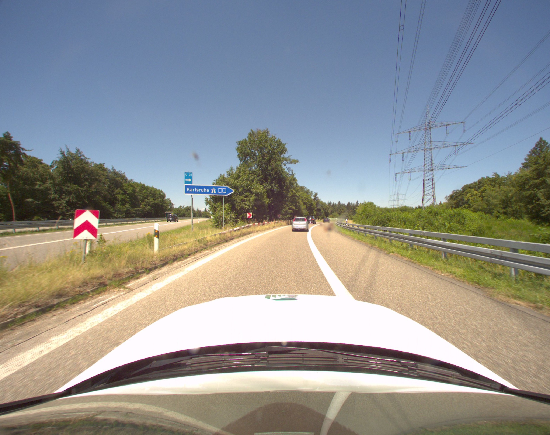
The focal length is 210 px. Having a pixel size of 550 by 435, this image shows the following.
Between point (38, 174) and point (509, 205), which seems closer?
point (509, 205)

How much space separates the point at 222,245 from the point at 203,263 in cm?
362

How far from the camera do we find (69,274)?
3.85 metres

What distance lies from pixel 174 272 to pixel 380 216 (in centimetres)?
2288

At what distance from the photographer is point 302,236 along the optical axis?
14912 millimetres

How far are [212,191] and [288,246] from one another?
10175 mm

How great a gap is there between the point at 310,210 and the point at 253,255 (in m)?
73.5

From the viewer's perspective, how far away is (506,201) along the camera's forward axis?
2016 inches

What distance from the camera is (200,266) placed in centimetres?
605

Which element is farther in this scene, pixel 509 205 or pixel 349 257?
pixel 509 205

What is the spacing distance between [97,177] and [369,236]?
7749 centimetres

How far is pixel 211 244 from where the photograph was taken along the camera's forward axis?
9644 millimetres

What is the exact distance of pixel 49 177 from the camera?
55.5 meters

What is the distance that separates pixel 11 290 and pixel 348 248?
9725mm

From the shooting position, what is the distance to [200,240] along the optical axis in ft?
30.7

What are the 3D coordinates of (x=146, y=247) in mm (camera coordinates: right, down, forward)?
(-4431, 1029, 6867)

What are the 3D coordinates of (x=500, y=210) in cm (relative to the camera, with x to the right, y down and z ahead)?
(5774, -140, 5353)

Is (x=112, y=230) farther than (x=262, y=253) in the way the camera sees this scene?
Yes

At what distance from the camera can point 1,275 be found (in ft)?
11.7

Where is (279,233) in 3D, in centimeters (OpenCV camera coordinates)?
(5, 141, 1665)

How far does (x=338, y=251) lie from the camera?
8754 millimetres

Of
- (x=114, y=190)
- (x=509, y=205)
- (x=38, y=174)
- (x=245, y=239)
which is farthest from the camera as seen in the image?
(x=114, y=190)

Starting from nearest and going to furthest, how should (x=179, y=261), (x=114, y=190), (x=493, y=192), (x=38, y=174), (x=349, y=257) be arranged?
(x=179, y=261) → (x=349, y=257) → (x=38, y=174) → (x=493, y=192) → (x=114, y=190)
